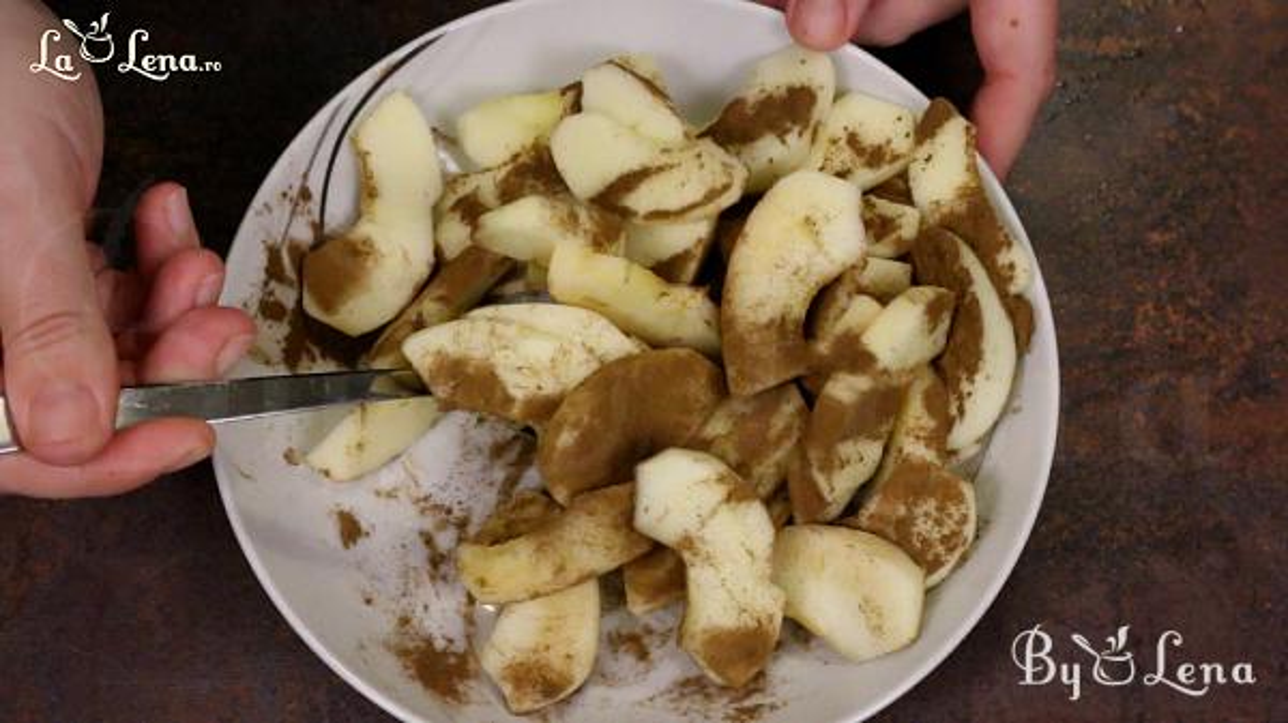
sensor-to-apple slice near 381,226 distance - 543 millimetres
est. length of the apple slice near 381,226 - 65 millimetres
